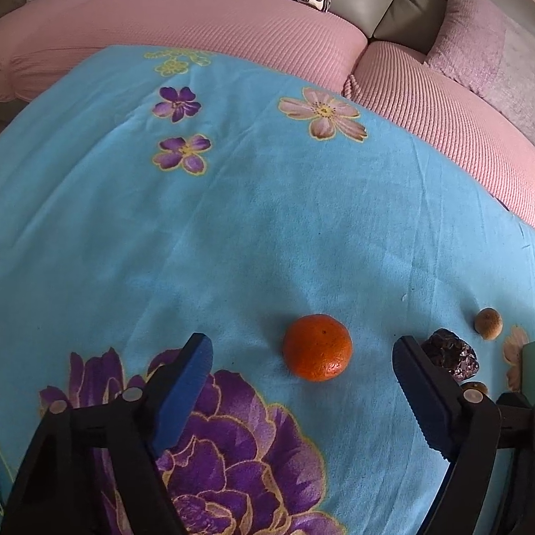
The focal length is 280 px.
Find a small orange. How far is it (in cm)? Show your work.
Location: (317, 343)
Endpoints: (282, 347), (352, 347)
Size in pixels = 352 - 282 = 70 px
True size ≈ 3.4 cm
Depth = focal length * true size / size in pixels = 280 * 3.4 / 70 = 13.6 cm
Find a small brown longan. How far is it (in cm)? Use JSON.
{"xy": [489, 323], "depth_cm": 18.0}
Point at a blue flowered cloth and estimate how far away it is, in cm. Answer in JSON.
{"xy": [170, 193], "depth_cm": 15.9}
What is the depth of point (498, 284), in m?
0.225
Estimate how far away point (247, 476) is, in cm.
10.7
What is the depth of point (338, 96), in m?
0.264
